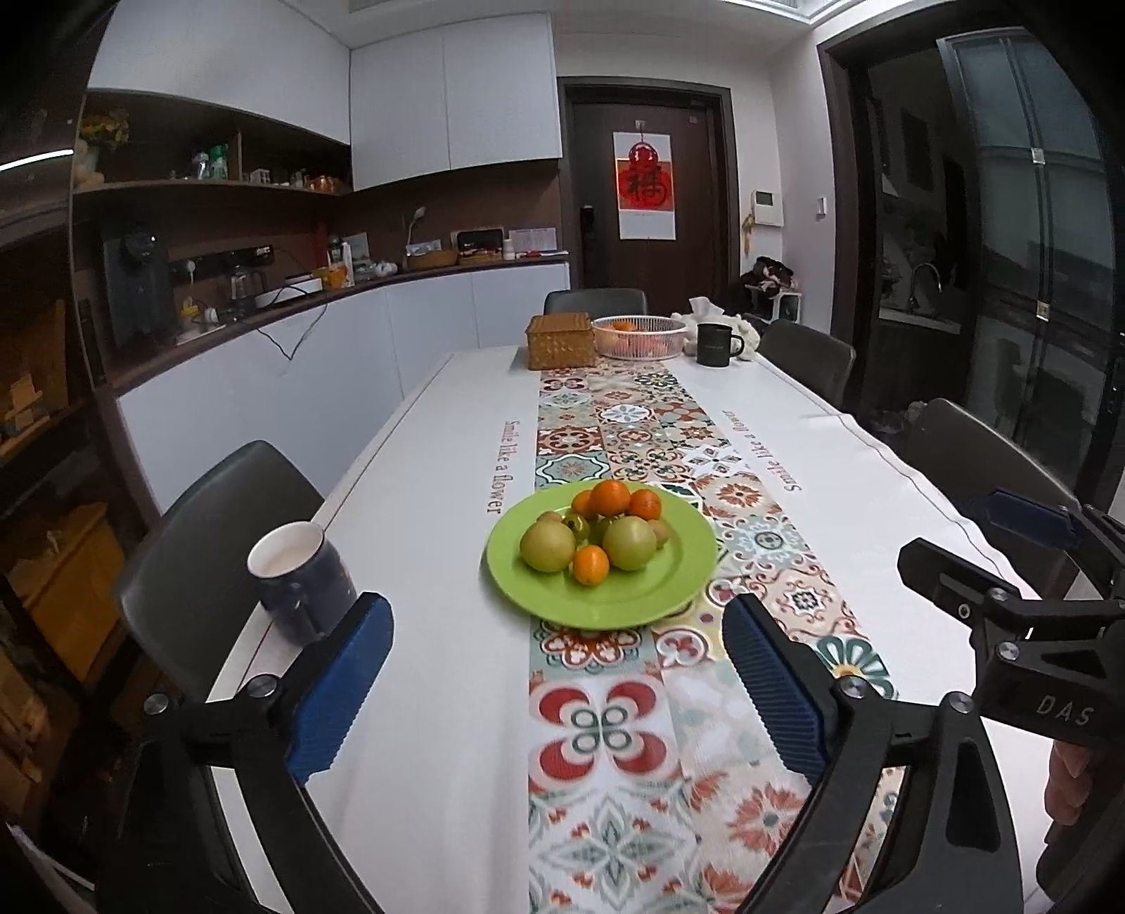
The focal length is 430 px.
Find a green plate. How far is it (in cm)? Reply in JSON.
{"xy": [631, 597], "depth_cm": 35.8}
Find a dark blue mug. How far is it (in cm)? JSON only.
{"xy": [306, 585], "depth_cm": 30.0}
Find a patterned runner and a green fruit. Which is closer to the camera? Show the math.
Patterned runner: pixel (661, 794), depth ≈ 21.2 cm
Green fruit: pixel (631, 541), depth ≈ 37.0 cm
Depths: 21.2 < 37.0
Closer to the camera: patterned runner
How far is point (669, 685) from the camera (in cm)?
28.6
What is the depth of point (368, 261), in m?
2.013
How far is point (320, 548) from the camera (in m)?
0.315
